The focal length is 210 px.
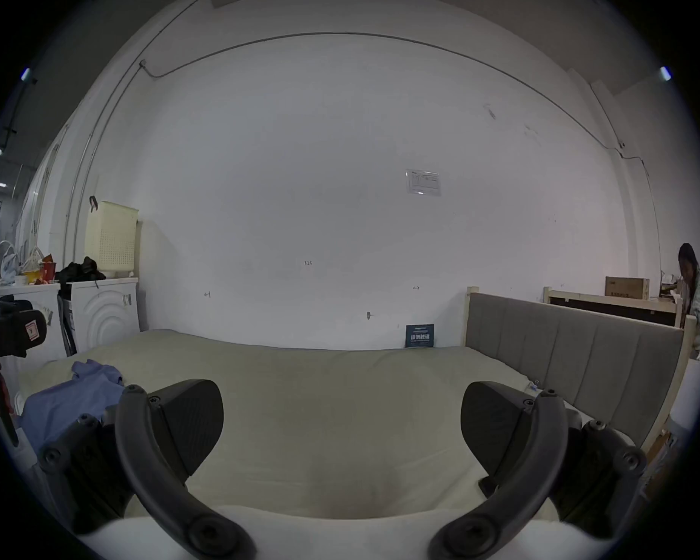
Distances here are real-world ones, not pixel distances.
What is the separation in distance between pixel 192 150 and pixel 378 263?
1.517 metres

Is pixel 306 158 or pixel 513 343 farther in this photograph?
pixel 306 158

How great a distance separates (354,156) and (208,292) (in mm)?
1182

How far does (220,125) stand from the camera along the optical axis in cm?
106.4

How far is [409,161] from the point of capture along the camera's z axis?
3.738 ft

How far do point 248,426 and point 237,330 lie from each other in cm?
78.6

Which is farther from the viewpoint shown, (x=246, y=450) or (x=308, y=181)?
(x=308, y=181)

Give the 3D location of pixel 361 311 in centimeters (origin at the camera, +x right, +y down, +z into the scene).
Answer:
(6.2, 17.1, 114.4)

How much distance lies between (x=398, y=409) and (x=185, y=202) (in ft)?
5.253

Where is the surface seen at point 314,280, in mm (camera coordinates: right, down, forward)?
(-190, 4, 1130)

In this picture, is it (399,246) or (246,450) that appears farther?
(399,246)

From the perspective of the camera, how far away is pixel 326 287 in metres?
1.133

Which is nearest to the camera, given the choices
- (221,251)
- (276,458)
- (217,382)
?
(276,458)

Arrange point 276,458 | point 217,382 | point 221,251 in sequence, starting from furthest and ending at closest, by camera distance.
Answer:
point 221,251 → point 217,382 → point 276,458

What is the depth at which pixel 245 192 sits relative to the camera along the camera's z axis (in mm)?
1099

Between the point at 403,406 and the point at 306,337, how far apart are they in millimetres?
693

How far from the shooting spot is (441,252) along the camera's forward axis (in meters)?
1.160

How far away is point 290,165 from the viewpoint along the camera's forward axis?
110.7 cm

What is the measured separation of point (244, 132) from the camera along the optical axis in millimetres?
1080

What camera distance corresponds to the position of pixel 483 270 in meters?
1.177

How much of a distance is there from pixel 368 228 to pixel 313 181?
0.415 m

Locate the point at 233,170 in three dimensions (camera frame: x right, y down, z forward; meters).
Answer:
(-0.723, -0.678, 1.089)

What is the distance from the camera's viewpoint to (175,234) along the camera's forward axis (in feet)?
3.542
